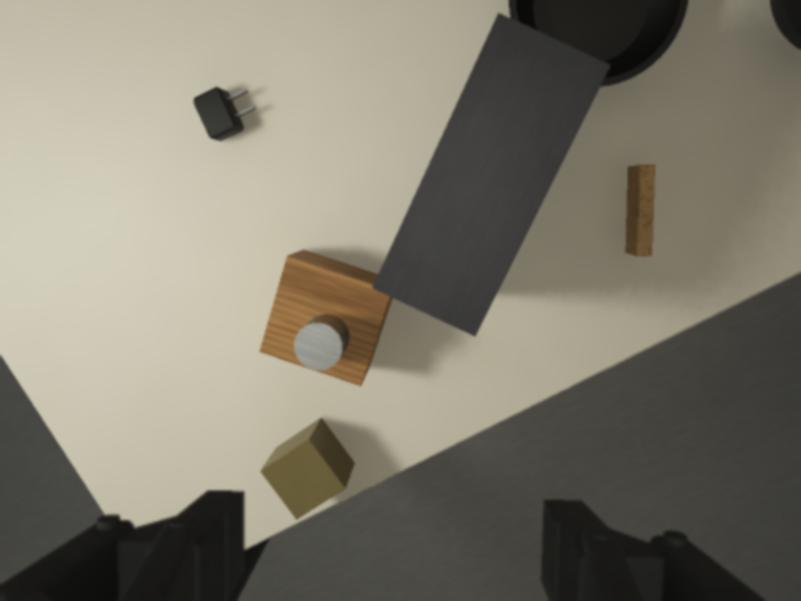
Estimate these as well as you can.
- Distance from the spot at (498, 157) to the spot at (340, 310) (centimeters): 17
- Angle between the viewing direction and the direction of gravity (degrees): 11
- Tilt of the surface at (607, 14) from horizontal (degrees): 0
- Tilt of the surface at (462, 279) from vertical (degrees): 90
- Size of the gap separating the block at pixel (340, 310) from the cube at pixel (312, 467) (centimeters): 5
